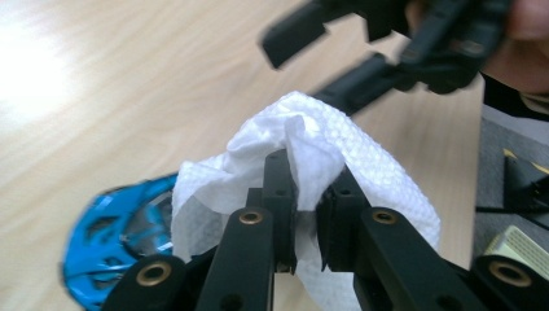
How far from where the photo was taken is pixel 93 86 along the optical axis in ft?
0.763

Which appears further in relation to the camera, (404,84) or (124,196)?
(124,196)

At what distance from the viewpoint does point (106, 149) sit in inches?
7.92

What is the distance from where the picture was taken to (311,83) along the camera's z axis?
0.284 meters

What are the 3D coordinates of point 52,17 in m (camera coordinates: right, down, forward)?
(-0.217, -0.135, 0.272)

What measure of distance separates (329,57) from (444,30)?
0.205 m

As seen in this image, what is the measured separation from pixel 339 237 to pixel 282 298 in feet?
0.380

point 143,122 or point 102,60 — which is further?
point 102,60

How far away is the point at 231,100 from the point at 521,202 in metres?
1.286

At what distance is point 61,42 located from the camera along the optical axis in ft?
0.837

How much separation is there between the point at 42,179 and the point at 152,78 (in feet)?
0.381

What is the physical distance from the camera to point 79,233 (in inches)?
5.88

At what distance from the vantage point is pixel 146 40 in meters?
0.277

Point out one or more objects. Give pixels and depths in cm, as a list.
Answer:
- crumpled white wet wipe [363, 161]: 9.7 cm

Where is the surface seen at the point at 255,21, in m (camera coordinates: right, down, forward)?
(-0.022, -0.158, 0.331)

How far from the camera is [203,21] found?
31.2 centimetres

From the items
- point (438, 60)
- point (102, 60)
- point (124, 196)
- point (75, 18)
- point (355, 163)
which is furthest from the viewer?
point (75, 18)

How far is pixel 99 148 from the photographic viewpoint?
0.201m
